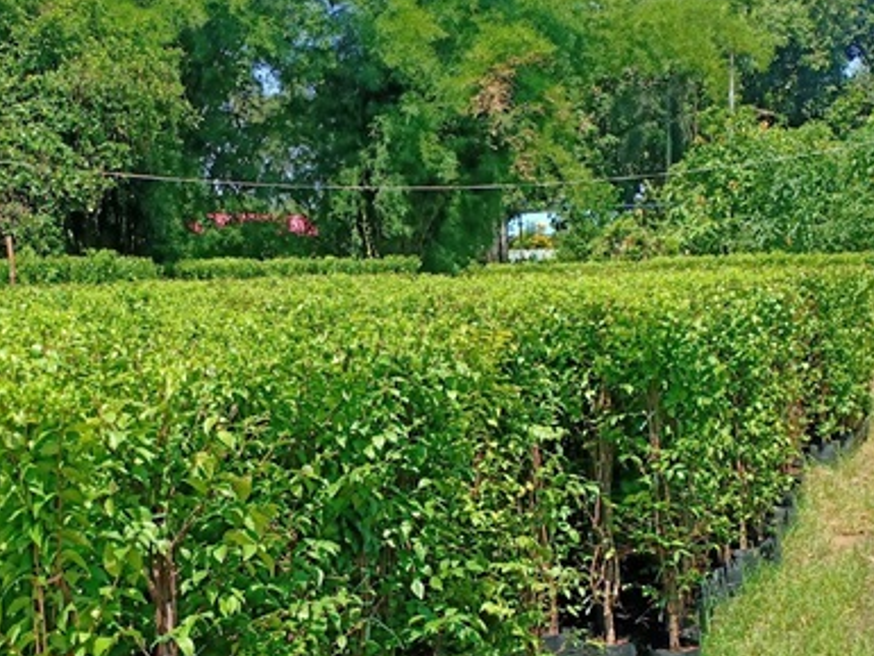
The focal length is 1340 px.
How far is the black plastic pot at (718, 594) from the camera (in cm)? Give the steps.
Opposite edges: (739, 564), (698, 608)
Physical size ≈ 25.2 cm
Size in the image = √((739 - 698)² + (608 - 564)²) = 60 px
Distance from the camera = focal length · physical size / size in the image = 1340 · 25.2 / 60 = 562.8 cm
